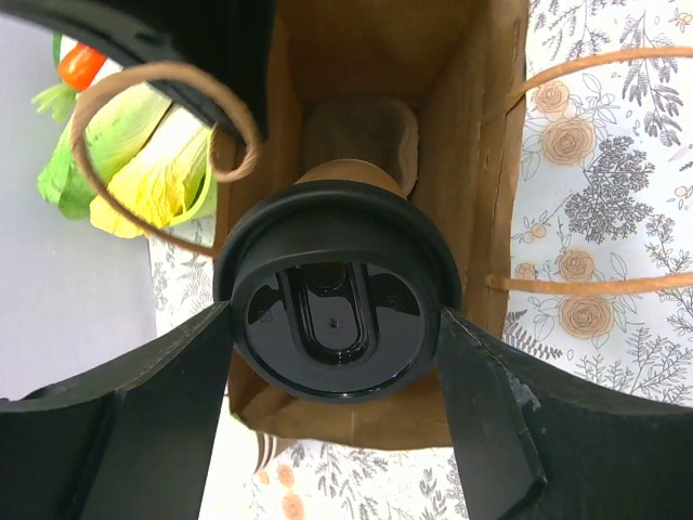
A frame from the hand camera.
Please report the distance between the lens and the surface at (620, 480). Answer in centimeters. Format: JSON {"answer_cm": 5.6}
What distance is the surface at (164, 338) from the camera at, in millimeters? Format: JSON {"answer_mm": 108}
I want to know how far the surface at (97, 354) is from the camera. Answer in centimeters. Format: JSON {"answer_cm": 61.3}
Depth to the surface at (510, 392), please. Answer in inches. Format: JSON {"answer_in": 3.3}
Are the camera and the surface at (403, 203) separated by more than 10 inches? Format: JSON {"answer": false}
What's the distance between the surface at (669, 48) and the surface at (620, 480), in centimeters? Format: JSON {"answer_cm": 38.8}
